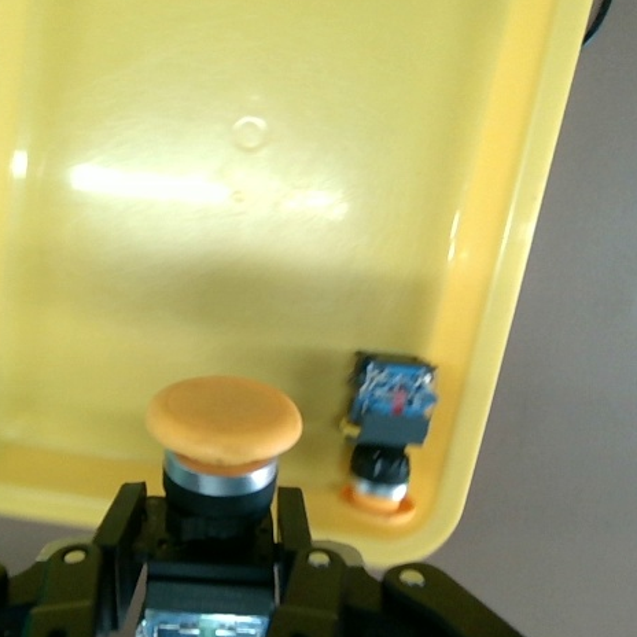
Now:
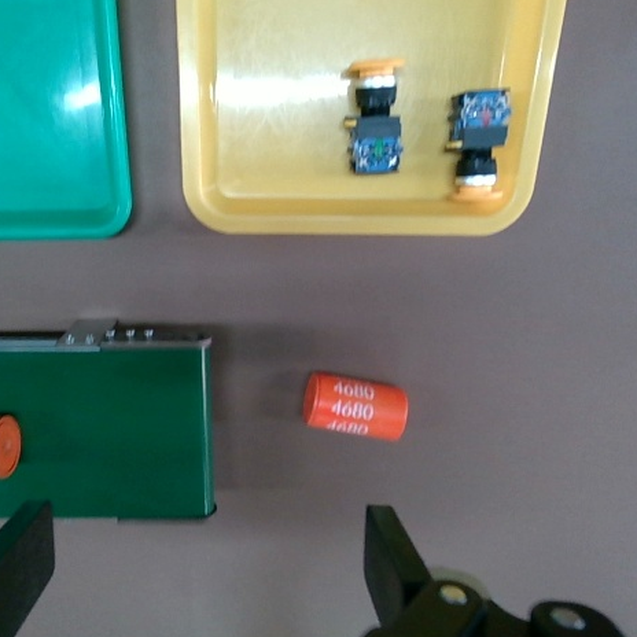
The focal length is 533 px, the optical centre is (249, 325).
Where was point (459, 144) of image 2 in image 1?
[355, 432]
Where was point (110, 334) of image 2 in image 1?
out of view
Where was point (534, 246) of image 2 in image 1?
[461, 572]
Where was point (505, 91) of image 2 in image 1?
[431, 368]
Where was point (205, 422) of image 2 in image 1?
out of view
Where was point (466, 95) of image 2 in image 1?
[372, 363]
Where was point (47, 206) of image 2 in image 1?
out of view
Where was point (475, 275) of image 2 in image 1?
hidden
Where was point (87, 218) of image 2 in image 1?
out of view
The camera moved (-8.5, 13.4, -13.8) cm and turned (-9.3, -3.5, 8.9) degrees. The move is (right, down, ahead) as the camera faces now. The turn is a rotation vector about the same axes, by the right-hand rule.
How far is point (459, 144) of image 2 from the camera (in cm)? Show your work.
Same point in image 1: (355, 432)
Lens distortion: small
Without the rotation = (355, 432) rotated by (9.3, 3.5, -8.9) degrees = (396, 325)
Shift in y = 325 - 144 = 181 px
Pixels from centre = 325 - 325 = 0 px
Depth = (focal length * move down - pixels from centre * move ahead) / shift = (533 * 13.4 - 0 * (-13.8)) / 181 = (7142.2 - 0) / 181 = 7142.2 / 181 = 39.5 cm
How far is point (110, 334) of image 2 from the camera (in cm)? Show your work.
Same point in image 1: out of view, so can't triangulate
Depth by eye: about 42.4 cm
